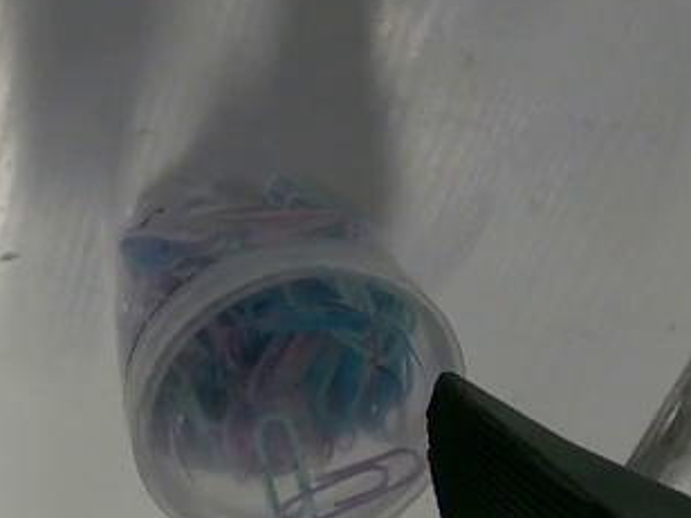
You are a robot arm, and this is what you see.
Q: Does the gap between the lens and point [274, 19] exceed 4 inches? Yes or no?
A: Yes.
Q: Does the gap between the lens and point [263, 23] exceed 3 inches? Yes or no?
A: Yes.
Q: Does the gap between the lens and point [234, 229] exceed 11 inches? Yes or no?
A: No.
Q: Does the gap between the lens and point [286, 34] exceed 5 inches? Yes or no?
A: Yes.
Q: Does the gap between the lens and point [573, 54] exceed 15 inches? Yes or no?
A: No.
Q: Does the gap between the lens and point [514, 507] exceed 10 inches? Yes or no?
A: No.
